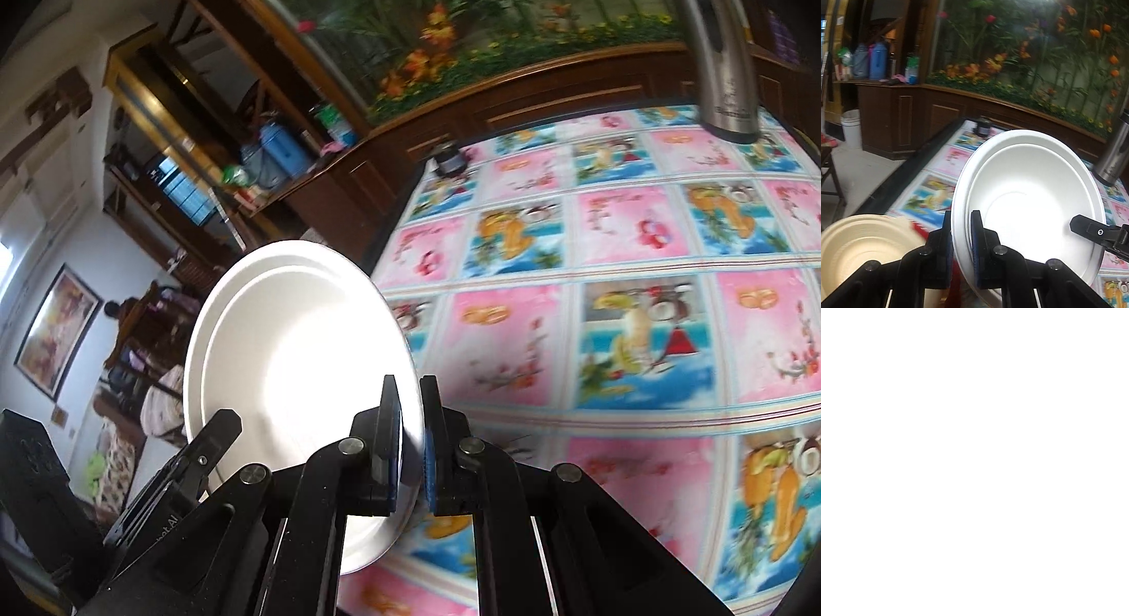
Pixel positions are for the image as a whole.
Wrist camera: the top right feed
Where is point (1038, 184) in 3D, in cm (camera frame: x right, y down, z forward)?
(6.0, 2.8, 16.0)

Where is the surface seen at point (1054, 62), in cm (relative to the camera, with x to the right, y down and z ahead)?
(60.6, -69.3, 112.8)

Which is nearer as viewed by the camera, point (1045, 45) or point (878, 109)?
point (1045, 45)

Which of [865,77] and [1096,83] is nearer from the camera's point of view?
[1096,83]

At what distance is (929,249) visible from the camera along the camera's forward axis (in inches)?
2.82

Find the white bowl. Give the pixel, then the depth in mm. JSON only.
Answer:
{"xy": [1031, 202], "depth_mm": 156}

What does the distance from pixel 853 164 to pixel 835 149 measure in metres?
0.418

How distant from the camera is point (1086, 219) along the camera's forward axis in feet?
0.412

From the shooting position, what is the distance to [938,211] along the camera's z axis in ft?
1.023

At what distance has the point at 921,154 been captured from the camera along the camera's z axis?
1.512ft

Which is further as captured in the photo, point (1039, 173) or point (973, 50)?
point (973, 50)

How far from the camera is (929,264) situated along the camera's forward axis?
0.066m

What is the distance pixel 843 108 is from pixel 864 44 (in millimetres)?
728

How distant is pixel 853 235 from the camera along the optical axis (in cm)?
14.6

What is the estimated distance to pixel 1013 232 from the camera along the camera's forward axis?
0.142 metres

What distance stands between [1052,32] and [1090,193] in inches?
53.15

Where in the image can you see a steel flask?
[1121, 147]

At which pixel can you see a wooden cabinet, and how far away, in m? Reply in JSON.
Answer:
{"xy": [906, 115], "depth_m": 1.415}

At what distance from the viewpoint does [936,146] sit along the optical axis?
1.683ft

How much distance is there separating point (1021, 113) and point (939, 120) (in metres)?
0.668

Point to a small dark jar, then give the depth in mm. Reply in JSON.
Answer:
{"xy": [983, 127], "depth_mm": 616}
